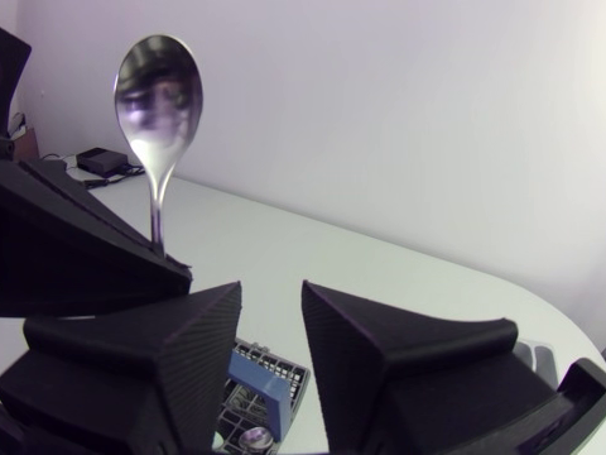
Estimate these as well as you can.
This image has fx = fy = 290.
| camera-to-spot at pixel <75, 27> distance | 72cm |
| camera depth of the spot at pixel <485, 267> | 64cm |
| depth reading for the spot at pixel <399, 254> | 66cm |
